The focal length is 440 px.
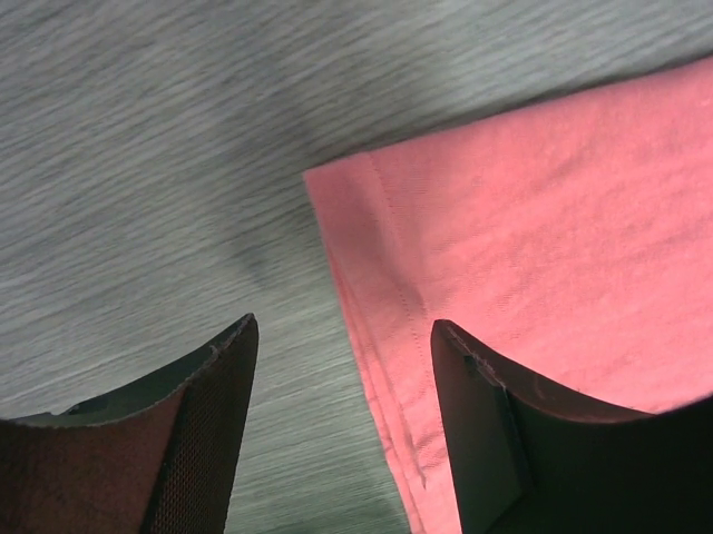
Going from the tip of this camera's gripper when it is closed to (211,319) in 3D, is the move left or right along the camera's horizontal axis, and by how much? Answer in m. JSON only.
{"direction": "left", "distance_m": 0.054}

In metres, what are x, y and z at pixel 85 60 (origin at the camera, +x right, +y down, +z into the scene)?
(-0.079, -0.061, 0.125)

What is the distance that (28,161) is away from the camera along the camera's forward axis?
0.139 metres

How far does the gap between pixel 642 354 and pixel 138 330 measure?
20.3cm

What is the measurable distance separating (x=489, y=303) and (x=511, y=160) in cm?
5.5

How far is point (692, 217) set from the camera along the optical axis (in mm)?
147

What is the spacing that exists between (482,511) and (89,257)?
0.491 ft

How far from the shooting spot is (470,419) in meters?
0.104

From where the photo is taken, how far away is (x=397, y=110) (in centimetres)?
13.2

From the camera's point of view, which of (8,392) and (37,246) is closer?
(37,246)

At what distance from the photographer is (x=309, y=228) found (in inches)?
5.96

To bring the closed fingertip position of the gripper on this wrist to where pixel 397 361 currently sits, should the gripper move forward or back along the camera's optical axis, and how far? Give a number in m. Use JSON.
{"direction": "forward", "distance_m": 0.027}

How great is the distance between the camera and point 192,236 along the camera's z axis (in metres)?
0.153

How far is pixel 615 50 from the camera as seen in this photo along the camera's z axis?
124 millimetres

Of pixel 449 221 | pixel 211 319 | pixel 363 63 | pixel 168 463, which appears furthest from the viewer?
pixel 211 319

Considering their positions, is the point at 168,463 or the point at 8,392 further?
the point at 8,392

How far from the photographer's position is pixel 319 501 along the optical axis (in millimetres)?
226

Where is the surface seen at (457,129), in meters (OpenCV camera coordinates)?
(0.030, -0.043, 0.133)

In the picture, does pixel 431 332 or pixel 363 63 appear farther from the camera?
pixel 431 332

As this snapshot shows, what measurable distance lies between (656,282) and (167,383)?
0.545ft

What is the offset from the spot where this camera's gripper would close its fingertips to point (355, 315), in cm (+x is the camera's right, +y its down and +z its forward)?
(0.3, -0.1, 1.6)

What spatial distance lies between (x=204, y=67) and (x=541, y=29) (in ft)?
0.318

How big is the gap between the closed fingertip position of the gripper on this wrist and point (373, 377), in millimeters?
45

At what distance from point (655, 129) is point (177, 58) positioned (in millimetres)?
145

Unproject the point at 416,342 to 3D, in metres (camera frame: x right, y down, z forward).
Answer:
(0.023, 0.029, 0.173)

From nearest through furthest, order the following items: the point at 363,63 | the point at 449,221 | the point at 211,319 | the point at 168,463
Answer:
the point at 168,463
the point at 363,63
the point at 449,221
the point at 211,319

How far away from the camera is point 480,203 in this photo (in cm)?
14.4
